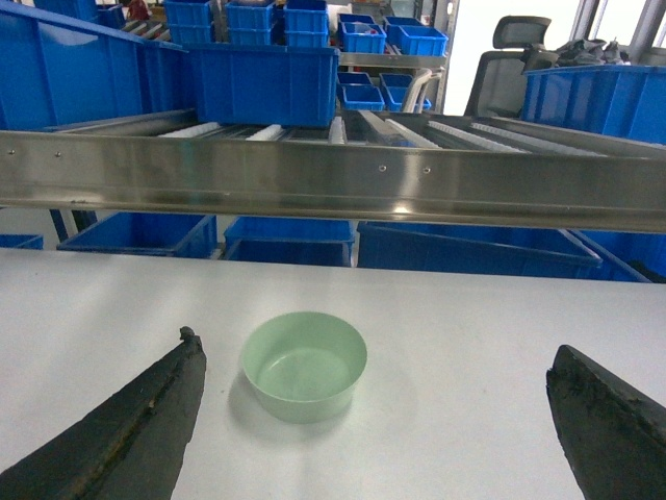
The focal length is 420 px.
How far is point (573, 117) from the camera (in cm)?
112.5
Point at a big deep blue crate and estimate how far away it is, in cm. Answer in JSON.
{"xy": [391, 245], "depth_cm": 86.4}
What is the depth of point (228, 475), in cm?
33.2
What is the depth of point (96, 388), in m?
0.401
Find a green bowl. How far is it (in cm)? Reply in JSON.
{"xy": [304, 358], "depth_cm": 44.7}
